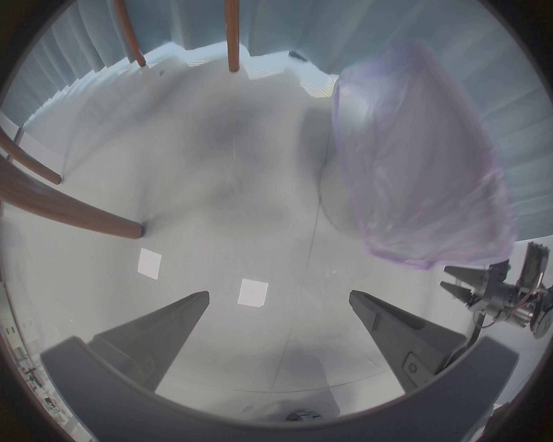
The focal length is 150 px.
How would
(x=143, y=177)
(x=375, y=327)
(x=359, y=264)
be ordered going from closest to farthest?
(x=375, y=327), (x=143, y=177), (x=359, y=264)

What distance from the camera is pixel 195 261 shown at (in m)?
0.220

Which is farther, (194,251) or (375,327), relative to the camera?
(194,251)

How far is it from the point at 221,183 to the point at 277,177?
3.88 inches

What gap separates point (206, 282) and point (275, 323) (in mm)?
143

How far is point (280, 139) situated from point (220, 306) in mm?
323

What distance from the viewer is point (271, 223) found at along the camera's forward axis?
0.251 m

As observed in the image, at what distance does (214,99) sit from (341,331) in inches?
22.94

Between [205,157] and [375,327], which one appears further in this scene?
[205,157]

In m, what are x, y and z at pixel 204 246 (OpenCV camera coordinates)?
(-0.116, 0.041, 0.225)

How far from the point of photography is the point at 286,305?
247mm

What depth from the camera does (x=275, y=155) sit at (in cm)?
26.4

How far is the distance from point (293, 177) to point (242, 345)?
328mm

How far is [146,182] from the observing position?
21.2cm

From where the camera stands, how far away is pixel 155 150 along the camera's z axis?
8.67 inches

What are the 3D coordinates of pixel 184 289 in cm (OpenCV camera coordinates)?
(-15.5, 11.4, 21.3)

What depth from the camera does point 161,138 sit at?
0.737 ft

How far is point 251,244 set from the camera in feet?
0.793

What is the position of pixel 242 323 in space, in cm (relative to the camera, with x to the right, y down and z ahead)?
(-6.1, 18.0, 22.8)

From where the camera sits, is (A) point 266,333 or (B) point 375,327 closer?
(B) point 375,327

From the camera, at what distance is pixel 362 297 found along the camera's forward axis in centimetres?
7.7

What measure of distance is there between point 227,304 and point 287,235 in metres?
0.157

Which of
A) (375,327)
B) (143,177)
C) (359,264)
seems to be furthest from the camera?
(359,264)
